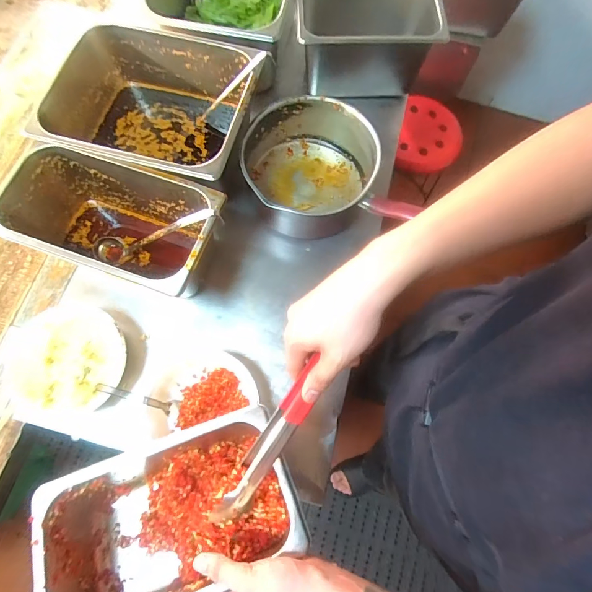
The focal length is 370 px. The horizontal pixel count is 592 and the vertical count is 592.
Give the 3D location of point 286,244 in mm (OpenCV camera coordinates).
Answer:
(-18, -94, 680)

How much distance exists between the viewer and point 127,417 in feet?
1.932

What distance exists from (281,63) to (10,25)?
26.74 inches

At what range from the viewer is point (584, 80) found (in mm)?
1848

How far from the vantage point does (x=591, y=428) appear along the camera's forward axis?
8.72 inches

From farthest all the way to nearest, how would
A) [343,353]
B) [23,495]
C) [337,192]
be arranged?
1. [23,495]
2. [337,192]
3. [343,353]

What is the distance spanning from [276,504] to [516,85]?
2.260 metres

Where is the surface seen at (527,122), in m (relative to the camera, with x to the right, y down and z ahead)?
(1.168, -0.872, 1.889)

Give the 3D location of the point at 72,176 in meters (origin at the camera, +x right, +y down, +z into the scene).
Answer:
(-0.381, -0.204, 0.632)

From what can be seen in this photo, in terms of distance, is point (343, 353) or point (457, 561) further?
point (457, 561)

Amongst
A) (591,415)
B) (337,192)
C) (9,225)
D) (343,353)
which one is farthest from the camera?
(337,192)

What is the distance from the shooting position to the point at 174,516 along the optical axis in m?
0.444

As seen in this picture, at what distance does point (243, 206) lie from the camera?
71.0 centimetres

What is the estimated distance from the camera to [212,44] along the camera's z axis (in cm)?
63.6

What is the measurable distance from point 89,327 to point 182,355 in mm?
159

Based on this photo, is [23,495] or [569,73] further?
[569,73]

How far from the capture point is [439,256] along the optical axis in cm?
30.9

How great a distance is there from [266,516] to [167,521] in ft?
0.413

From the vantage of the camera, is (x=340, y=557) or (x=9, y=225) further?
(x=340, y=557)

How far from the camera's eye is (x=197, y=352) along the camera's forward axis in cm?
62.5

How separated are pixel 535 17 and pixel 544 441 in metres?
2.016

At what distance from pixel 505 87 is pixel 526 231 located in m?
2.071

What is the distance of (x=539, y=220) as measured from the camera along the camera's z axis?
0.302 meters
